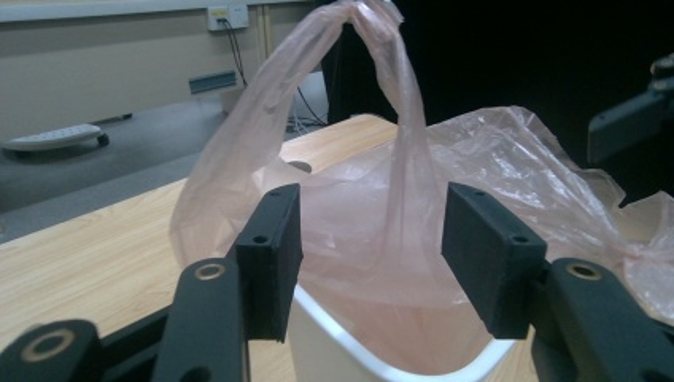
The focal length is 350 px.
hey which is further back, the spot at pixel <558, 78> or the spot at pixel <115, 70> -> the spot at pixel <115, 70>
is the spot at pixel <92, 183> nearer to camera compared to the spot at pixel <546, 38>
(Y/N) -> N
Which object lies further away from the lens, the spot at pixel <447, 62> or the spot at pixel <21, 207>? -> the spot at pixel <21, 207>
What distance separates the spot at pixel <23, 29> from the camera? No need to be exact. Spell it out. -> one hundred nine centimetres
